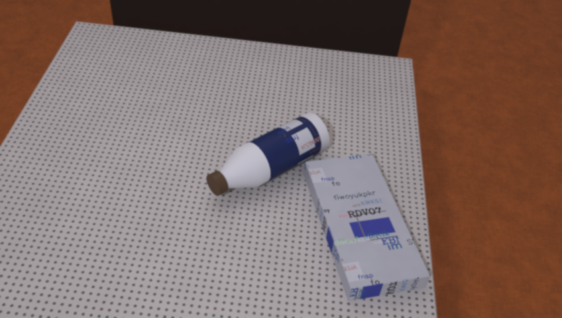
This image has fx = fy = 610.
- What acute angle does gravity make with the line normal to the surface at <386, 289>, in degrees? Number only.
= 90
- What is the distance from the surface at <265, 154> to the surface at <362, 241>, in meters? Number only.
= 0.17
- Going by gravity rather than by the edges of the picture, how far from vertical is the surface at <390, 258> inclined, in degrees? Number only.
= 90
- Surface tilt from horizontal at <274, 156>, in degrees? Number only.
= 45
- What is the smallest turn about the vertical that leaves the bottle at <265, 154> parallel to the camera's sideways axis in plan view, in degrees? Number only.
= 39
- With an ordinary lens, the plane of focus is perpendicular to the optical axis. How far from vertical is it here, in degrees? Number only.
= 45
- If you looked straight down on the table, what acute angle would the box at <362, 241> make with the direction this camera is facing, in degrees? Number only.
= 17
